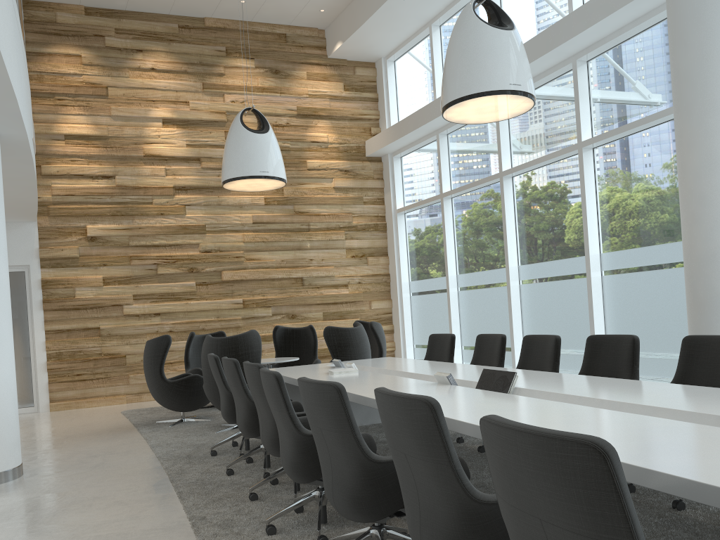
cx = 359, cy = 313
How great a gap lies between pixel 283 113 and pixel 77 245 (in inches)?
170

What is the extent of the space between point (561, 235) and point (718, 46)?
3.33 meters

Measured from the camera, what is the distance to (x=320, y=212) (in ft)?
38.6

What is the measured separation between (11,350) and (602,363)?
5.04 meters

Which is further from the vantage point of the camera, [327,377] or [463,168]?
[463,168]

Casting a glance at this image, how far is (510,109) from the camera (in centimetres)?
590

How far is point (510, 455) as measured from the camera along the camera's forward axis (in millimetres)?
1518

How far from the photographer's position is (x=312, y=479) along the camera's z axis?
3.49 metres

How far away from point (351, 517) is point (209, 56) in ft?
33.9

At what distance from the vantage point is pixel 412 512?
2.34 m

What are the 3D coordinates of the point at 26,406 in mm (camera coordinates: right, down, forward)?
(-5419, 1508, 10129)

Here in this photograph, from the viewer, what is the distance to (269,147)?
26.9 feet

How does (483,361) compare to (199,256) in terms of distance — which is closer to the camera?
(483,361)

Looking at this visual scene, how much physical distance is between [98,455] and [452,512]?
5192 millimetres

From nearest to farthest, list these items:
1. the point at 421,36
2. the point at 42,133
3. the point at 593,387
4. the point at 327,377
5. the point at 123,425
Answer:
the point at 593,387
the point at 327,377
the point at 123,425
the point at 42,133
the point at 421,36

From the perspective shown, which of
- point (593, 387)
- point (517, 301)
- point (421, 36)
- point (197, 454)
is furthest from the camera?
point (421, 36)

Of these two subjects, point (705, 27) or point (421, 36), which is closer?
point (705, 27)

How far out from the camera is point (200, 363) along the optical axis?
9.36m

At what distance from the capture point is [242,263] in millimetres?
11237

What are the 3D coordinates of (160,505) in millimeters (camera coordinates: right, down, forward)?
(-1406, 1359, 4397)

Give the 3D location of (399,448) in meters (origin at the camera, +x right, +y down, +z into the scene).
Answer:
(0.15, 0.50, 2.29)

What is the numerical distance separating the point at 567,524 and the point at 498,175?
8.42 meters

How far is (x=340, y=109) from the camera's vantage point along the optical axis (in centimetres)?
1193
